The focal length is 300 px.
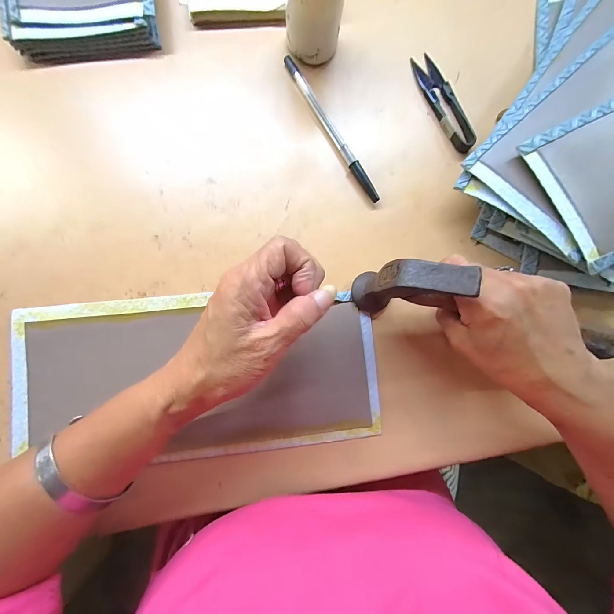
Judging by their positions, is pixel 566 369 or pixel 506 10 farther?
pixel 506 10

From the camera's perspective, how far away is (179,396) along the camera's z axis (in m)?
0.162

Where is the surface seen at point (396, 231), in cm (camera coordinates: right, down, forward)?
(7.8, -6.6, 26.1)

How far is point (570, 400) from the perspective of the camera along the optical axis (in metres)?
0.182

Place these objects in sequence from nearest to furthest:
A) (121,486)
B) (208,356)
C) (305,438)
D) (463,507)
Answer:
1. (208,356)
2. (121,486)
3. (305,438)
4. (463,507)

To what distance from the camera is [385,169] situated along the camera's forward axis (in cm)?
26.7

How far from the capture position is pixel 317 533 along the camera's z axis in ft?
0.662

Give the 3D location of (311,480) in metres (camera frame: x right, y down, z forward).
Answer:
(0.003, 0.140, 0.244)

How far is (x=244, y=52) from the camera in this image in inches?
10.59

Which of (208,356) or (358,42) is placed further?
(358,42)

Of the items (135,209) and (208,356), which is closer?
(208,356)

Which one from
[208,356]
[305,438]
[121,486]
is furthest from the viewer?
[305,438]

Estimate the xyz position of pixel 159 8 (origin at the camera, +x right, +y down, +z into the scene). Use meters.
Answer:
(-0.130, -0.264, 0.266)

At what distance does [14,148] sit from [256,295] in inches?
10.33

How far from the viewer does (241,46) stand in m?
0.269

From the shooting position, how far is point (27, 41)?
0.245 meters

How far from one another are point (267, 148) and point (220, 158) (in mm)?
42

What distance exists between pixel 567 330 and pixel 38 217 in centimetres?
39.6

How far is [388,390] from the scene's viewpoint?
0.818 ft

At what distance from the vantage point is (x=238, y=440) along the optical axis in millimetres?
234

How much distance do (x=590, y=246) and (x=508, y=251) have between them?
59 millimetres

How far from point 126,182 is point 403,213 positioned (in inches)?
9.27

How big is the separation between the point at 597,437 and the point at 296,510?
0.198 m
